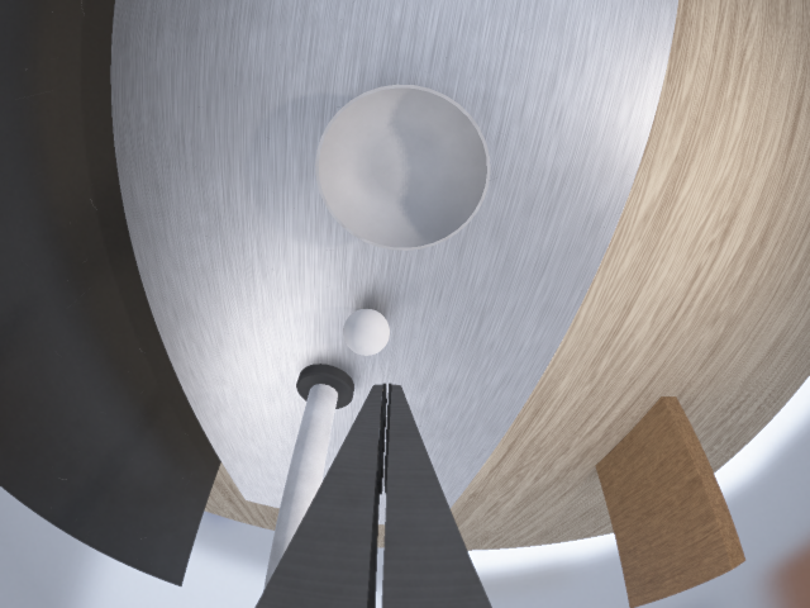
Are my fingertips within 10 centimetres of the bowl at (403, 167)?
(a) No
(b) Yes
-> a
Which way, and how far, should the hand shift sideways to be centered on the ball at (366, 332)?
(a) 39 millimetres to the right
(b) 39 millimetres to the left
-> b
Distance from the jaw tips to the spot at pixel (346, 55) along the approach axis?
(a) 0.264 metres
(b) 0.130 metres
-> a
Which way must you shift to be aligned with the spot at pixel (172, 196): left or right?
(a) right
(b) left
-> b
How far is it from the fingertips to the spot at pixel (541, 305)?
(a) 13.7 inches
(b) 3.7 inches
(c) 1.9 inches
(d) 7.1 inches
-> a
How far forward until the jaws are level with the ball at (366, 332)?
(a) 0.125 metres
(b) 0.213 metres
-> b
